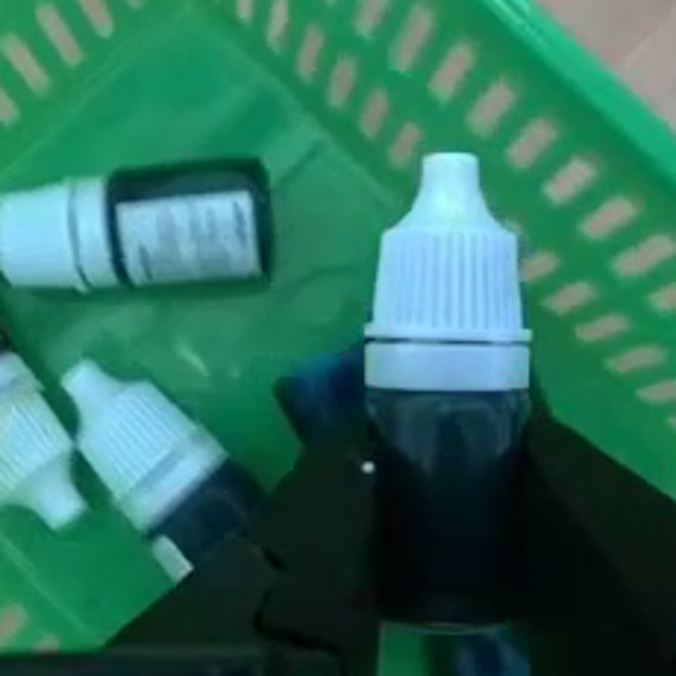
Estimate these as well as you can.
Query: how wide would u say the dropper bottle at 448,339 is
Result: approximately 1.6 cm
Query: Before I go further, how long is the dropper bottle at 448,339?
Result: approximately 4.9 cm
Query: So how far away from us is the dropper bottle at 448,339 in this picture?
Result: approximately 9.5 cm
